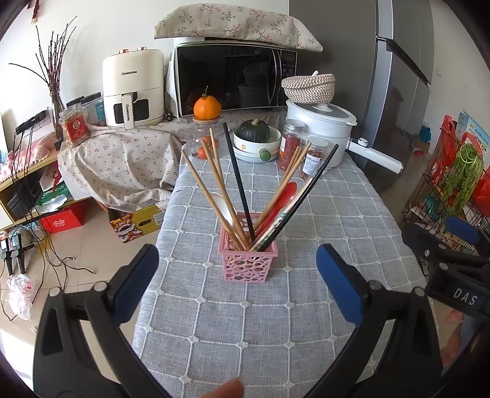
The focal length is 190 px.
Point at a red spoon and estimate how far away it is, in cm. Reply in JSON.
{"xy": [274, 210], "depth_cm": 26.4}
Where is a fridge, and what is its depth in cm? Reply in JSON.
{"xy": [361, 54], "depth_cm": 43.7}
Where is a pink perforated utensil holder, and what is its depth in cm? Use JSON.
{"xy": [249, 267], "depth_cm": 25.7}
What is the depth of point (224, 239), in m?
0.249
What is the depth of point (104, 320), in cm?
4.4
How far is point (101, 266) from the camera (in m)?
0.577
